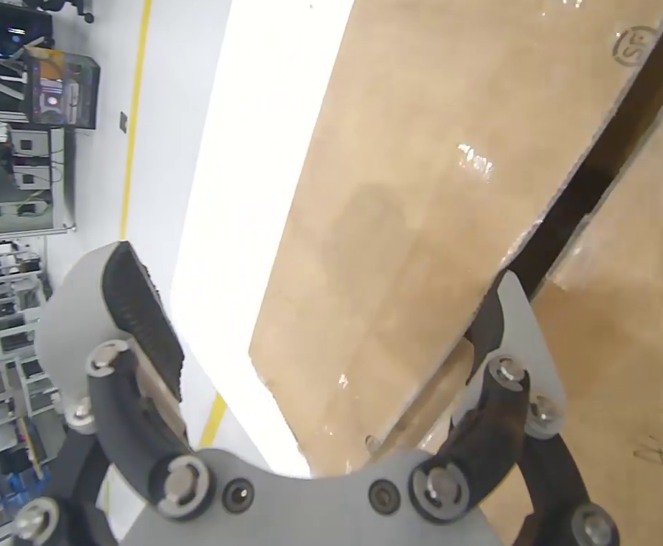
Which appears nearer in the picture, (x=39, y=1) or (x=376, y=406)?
(x=376, y=406)

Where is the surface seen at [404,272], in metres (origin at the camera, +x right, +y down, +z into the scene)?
(0.030, 0.000, 0.146)

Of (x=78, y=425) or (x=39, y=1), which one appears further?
(x=39, y=1)

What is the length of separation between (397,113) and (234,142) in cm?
39.3

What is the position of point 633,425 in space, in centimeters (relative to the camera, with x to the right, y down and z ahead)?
(10.1, 5.1, 11.5)

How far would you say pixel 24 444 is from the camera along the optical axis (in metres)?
4.418

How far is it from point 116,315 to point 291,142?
363mm

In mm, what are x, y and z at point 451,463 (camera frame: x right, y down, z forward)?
(22, 36, 66)

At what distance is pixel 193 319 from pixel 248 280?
216 millimetres

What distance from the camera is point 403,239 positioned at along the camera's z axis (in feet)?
0.476

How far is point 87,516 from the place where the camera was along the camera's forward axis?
6.7 cm

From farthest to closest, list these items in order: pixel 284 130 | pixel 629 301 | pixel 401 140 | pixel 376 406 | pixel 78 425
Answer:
pixel 284 130 → pixel 376 406 → pixel 401 140 → pixel 629 301 → pixel 78 425

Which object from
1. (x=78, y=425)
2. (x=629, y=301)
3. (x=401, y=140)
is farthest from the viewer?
(x=401, y=140)

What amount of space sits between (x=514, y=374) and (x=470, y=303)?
4.6 centimetres

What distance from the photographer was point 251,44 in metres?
0.418

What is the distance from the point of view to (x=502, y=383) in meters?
0.081

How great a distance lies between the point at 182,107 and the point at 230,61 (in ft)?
4.675

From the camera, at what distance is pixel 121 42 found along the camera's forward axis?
1.900 meters

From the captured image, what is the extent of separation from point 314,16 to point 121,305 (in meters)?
0.390

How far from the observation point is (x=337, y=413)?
0.620 feet

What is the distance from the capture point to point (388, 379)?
0.159 m

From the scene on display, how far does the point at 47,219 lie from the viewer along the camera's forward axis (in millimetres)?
3013

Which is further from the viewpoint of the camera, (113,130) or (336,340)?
(113,130)
